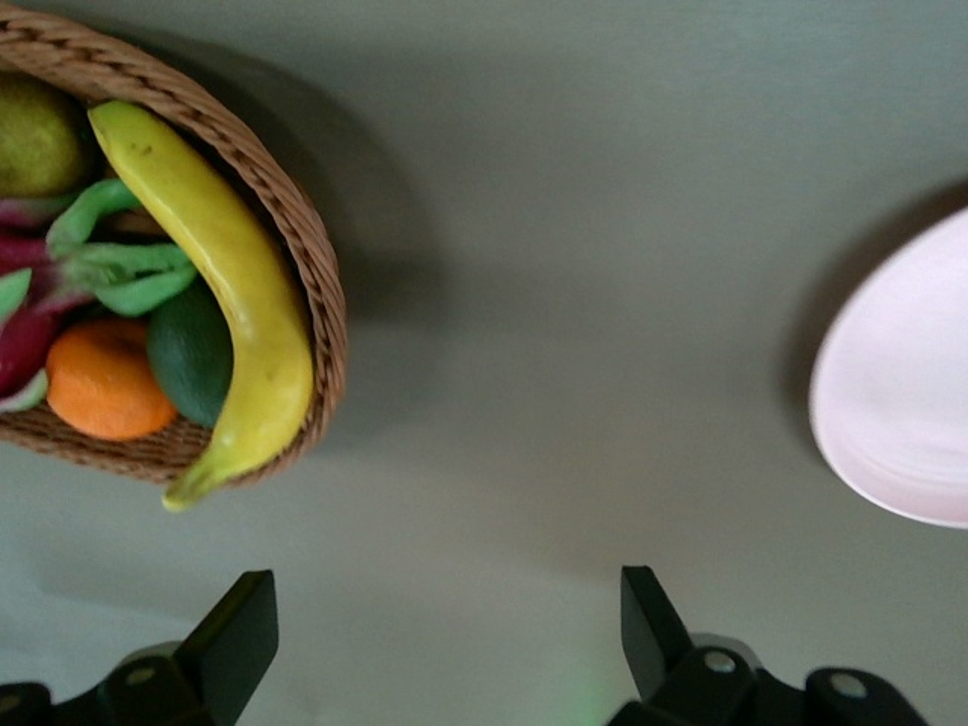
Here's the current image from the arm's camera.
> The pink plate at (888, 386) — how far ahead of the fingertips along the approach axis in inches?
6.1
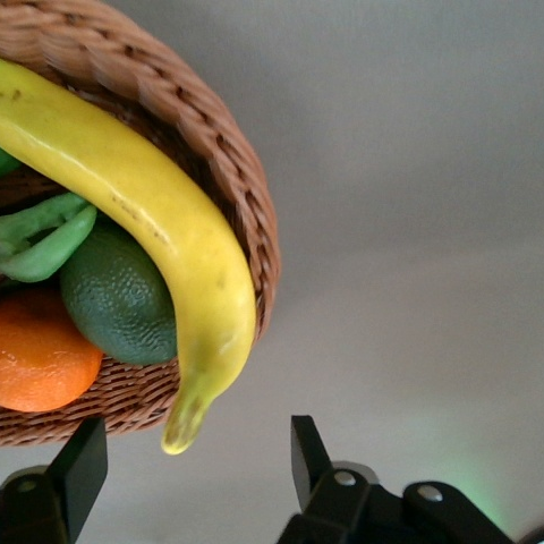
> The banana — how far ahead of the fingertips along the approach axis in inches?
1.3
